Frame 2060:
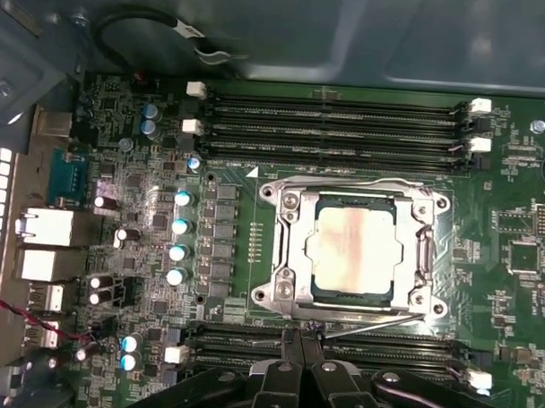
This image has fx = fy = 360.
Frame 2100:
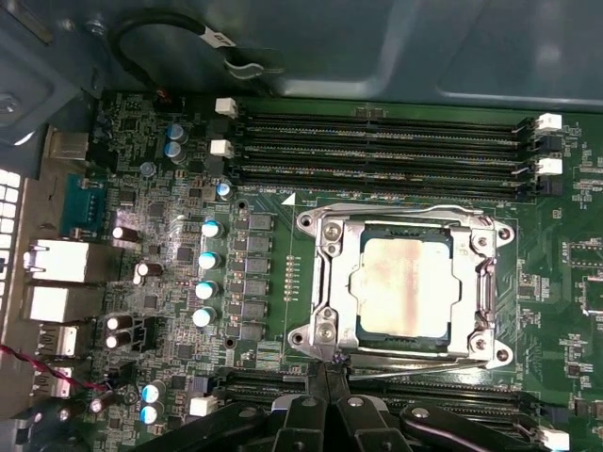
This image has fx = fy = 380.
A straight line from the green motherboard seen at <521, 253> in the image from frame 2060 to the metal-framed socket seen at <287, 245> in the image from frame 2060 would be 127 mm long.
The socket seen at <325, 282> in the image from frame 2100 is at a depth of 175 mm.
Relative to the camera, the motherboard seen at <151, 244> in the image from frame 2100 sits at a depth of 185 mm.
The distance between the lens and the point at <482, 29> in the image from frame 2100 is 133 mm.
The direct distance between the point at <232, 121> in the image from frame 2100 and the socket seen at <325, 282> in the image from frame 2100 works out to 88 mm.
